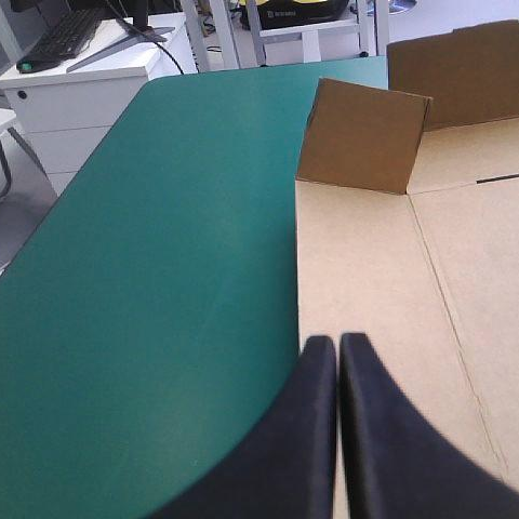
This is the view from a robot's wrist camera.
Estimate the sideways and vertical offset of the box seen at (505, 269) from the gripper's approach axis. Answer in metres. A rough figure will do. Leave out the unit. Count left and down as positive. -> (-0.11, 0.07)
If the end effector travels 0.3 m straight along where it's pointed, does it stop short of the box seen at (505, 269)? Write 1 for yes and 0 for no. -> 0
